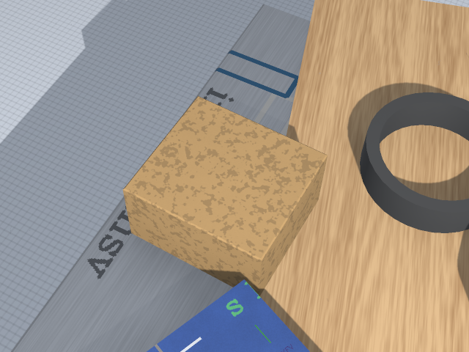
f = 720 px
Out of the box at (225, 194) and the point at (114, 196), the one further from the camera is the point at (114, 196).
The distance between the lens and the point at (301, 6) is 150.3 centimetres.
Measured from the camera, the closer of the point at (247, 334) and the point at (16, 188) is the point at (247, 334).
The distance from the camera to the point at (151, 183) comes out to 39.9 centimetres.
